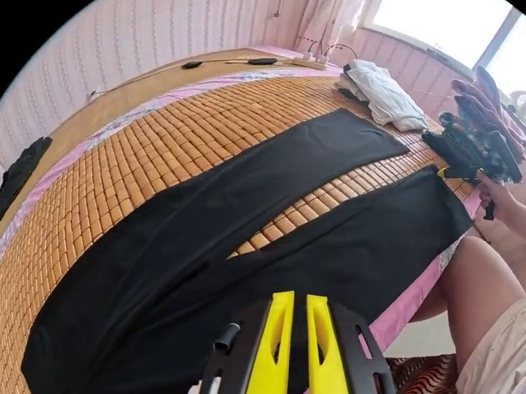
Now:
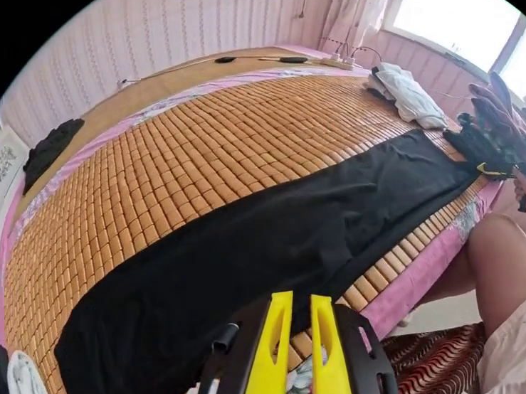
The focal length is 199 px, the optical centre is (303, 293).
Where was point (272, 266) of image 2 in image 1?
[204, 336]
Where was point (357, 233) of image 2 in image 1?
[305, 283]
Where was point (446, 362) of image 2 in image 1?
out of view
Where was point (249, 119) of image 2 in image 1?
[196, 137]
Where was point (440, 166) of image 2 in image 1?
[418, 172]
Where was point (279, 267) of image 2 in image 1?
[211, 336]
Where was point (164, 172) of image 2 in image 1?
[105, 213]
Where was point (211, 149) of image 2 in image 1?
[151, 181]
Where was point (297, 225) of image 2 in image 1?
[230, 281]
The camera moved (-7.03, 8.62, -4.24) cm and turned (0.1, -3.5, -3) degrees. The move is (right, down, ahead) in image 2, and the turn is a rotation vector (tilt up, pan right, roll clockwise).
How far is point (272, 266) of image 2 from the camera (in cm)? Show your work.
Same point in image 1: (204, 336)
Lens distortion: too large to triangulate
Depth ~ 28.0 cm
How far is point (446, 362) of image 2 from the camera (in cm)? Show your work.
Same point in image 1: out of view, so can't triangulate
Depth ~ 36.0 cm
